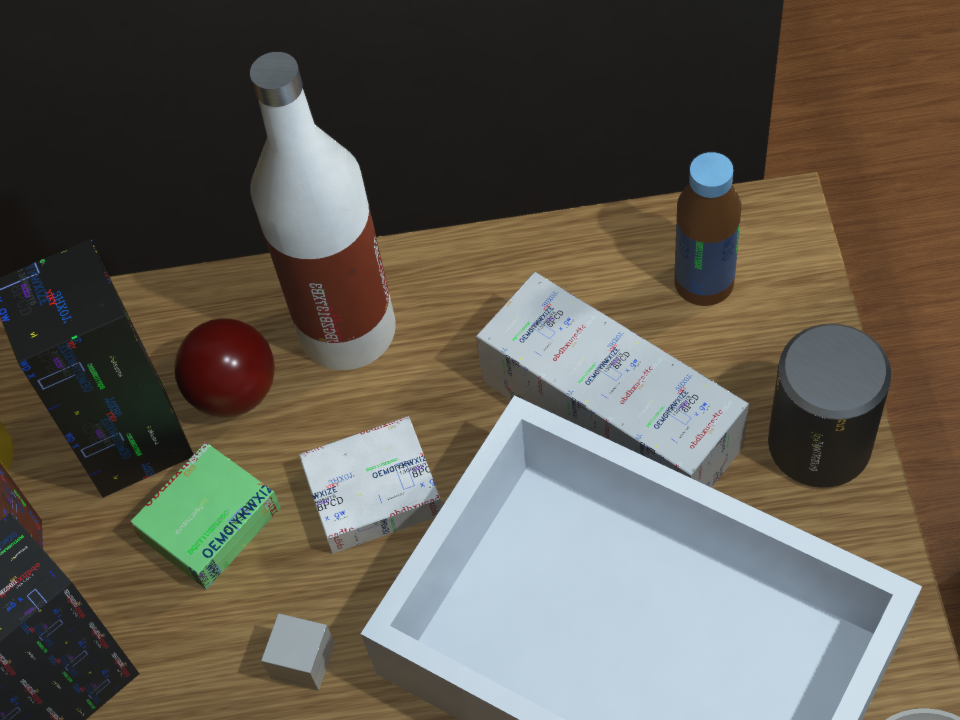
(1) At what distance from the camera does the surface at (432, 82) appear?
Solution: 142.4 centimetres
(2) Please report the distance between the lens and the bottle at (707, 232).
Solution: 117.1 centimetres
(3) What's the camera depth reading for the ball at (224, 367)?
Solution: 118.0 centimetres
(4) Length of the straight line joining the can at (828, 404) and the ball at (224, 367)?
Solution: 42.6 centimetres
